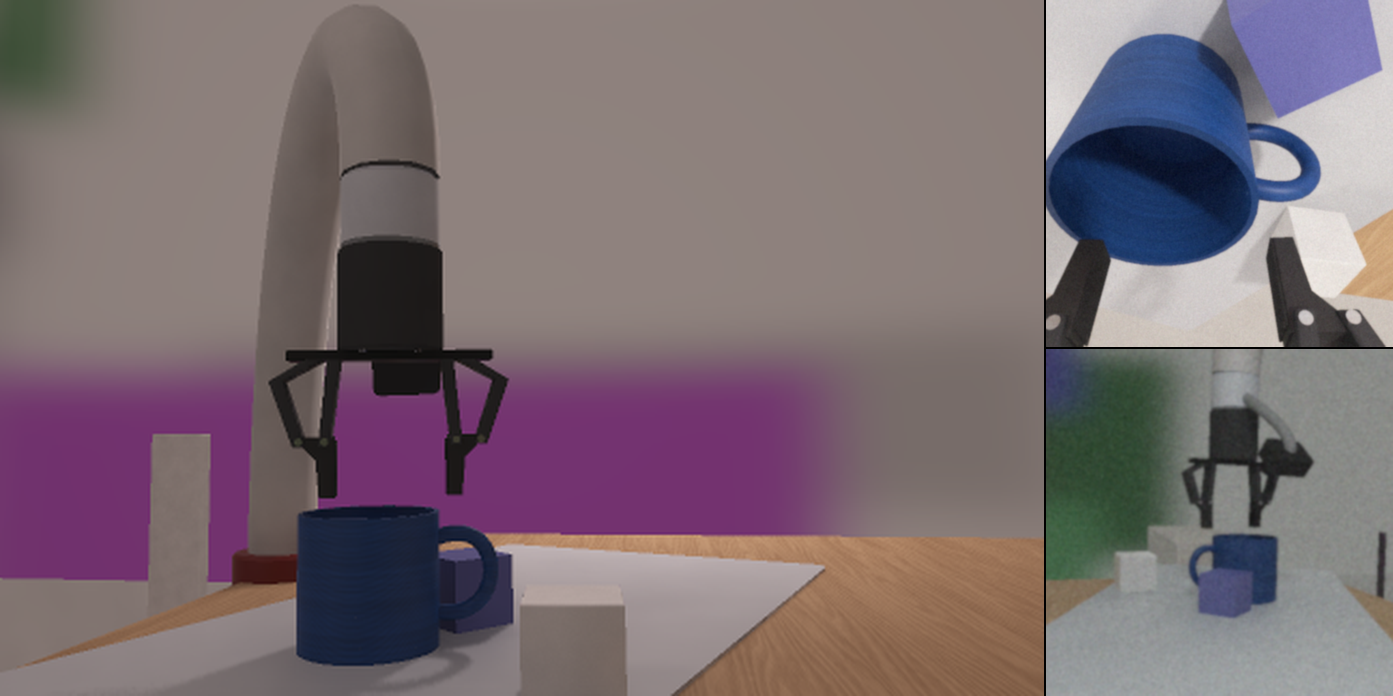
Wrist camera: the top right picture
- Is it pixel (x=1051, y=32) or the block at (x=1305, y=47) that's farther from the camera?
- Pixel (x=1051, y=32)
- Is it the mug at (x=1164, y=169) or pixel (x=1259, y=332) that's farther from the camera?
- Pixel (x=1259, y=332)
- Is it pixel (x=1107, y=294) or the cube at (x=1323, y=248) that's farther from the camera?
- Pixel (x=1107, y=294)
- Is it pixel (x=1214, y=168) or pixel (x=1223, y=285) that's farther from the camera?
- Pixel (x=1223, y=285)
